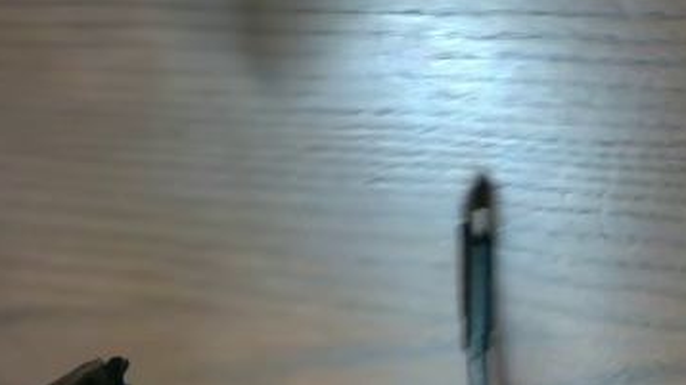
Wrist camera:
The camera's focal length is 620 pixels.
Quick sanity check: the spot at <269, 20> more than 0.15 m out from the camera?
No
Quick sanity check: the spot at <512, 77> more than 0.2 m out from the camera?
No
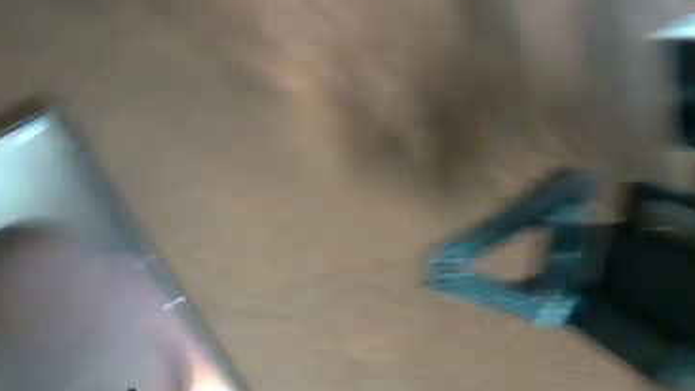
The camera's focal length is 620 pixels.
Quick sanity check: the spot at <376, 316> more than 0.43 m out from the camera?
No
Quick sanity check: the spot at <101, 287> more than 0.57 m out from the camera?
No
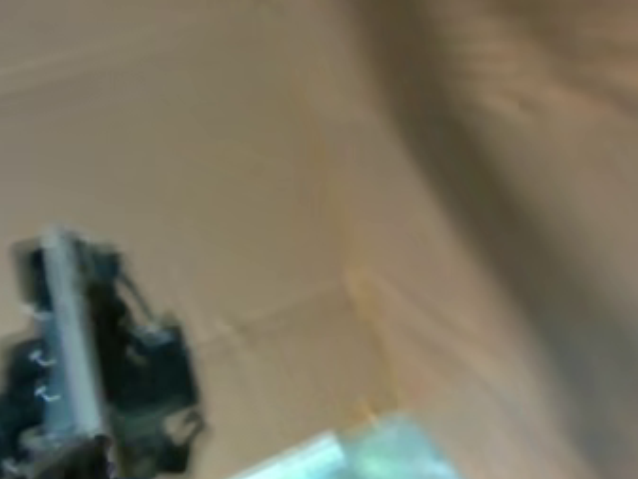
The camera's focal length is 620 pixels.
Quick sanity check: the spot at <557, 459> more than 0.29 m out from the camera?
Yes
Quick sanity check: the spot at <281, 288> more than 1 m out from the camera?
No
